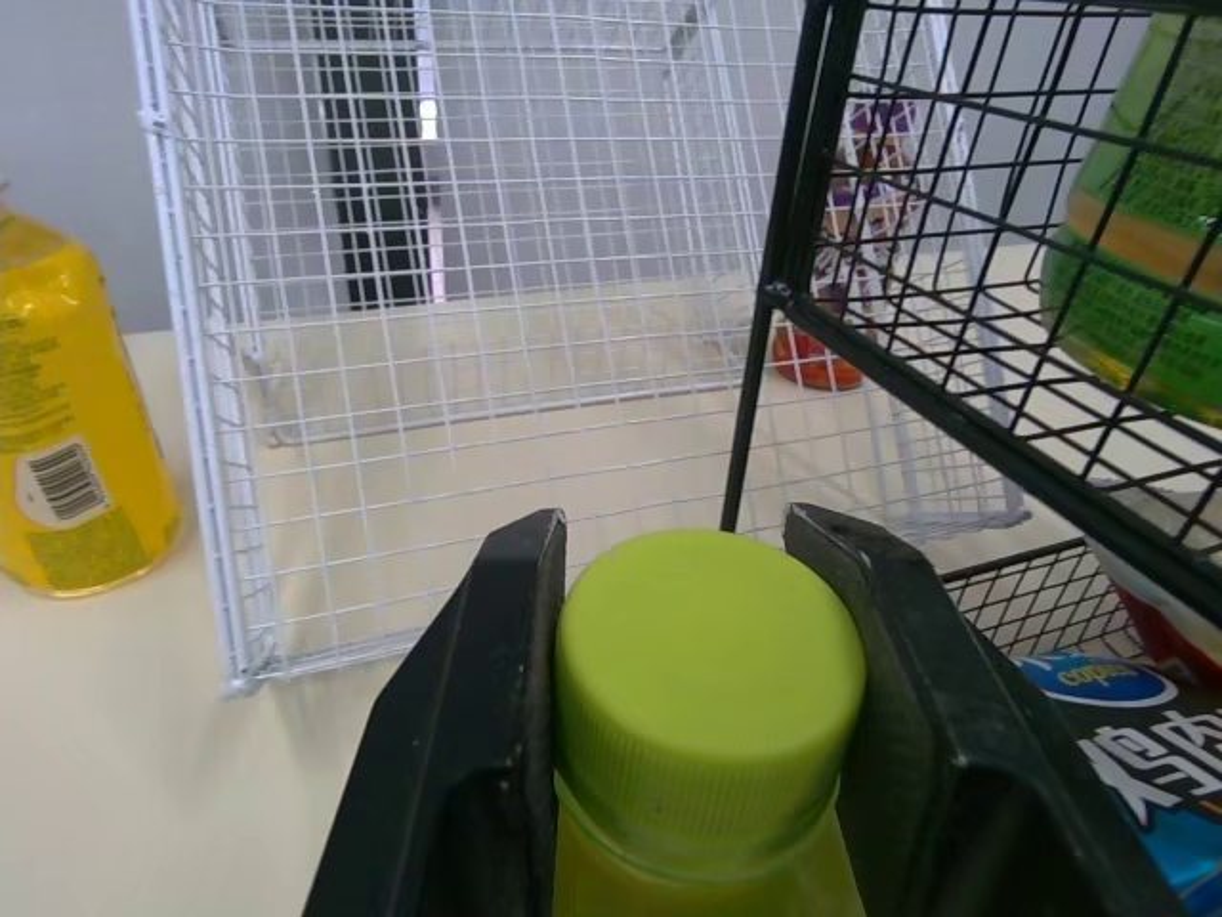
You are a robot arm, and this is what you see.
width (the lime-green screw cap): 28 millimeters
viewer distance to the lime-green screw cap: 67 millimeters
